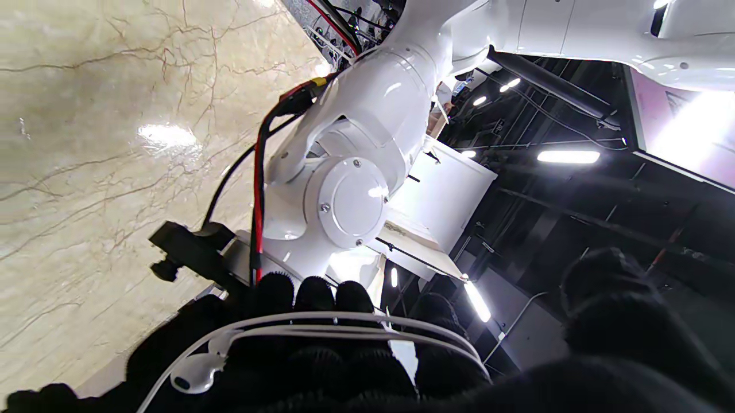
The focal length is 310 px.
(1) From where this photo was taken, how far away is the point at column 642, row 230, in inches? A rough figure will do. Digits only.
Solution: 105
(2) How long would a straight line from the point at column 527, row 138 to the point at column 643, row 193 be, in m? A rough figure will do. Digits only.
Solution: 2.67
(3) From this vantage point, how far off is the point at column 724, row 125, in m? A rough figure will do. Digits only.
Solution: 0.54
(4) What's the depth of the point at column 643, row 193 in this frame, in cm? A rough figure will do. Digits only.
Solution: 272
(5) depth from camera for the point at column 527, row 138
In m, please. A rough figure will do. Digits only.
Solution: 5.18
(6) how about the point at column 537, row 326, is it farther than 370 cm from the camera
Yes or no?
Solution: no
